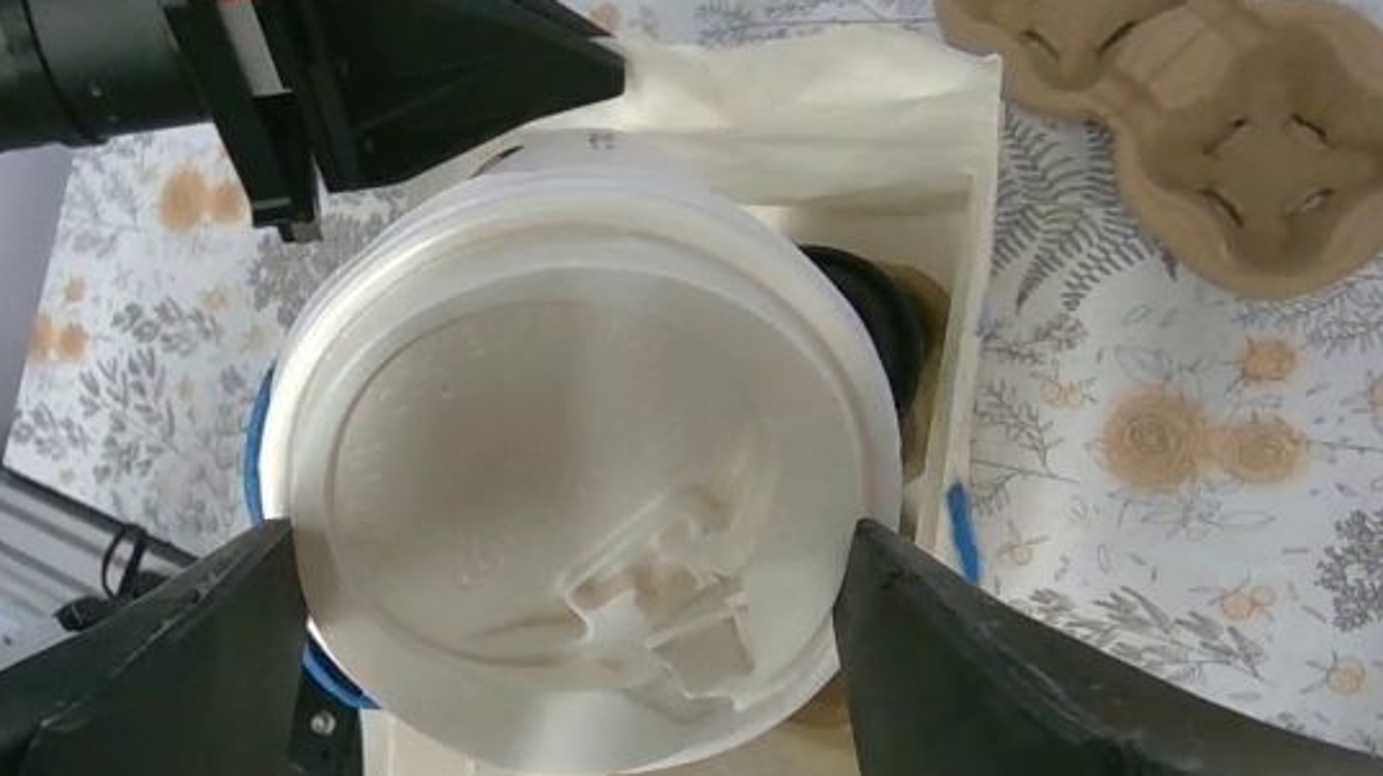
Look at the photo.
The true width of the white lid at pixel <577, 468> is 8.2 centimeters.
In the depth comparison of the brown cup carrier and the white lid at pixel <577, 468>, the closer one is the white lid.
